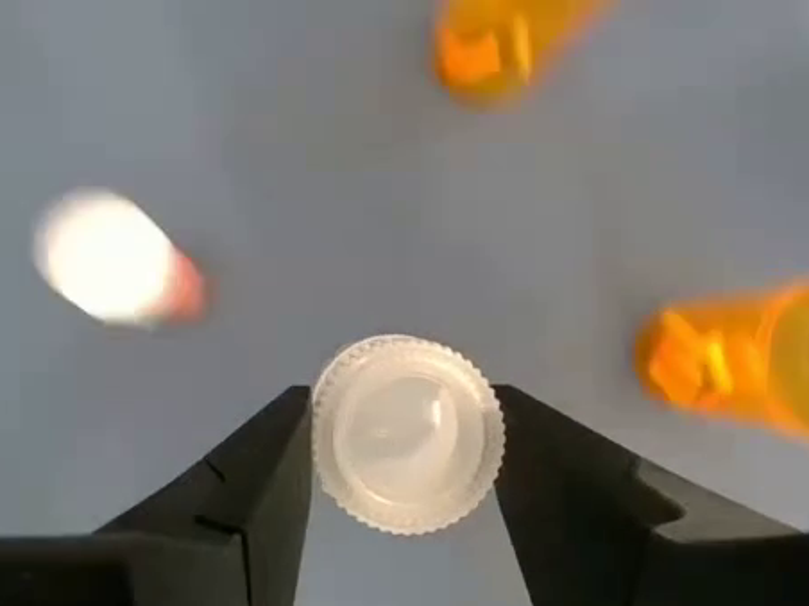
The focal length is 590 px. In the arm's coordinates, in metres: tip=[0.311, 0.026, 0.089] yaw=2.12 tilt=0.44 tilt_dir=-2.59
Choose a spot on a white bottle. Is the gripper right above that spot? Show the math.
White bottle: pixel (408, 435)
Spot straight below the gripper: (416, 417)
Offset right in the picture ≈ -0.002 m
Offset up in the picture ≈ -0.002 m
Picture right, in the arm's axes = (cos(yaw), sin(yaw)) = (cos(2.12), sin(2.12)) = (-0.522, 0.853)
Picture up, in the arm's axes = (-sin(yaw), cos(yaw)) = (-0.853, -0.522)
Move = offset right * picture right + offset up * picture up = -0.002 * (-0.522, 0.853) + (-0.002) * (-0.853, -0.522) = (0.003, -0.001) m
New position = tip + move = (0.311, 0.026) + (0.003, -0.001) = (0.314, 0.025) m
Length of the move = sqrt(0.003^2 + (-0.001)^2) = 0.003 m
Lined up (within 0.02 m)? 0.003 < 0.02, so yes
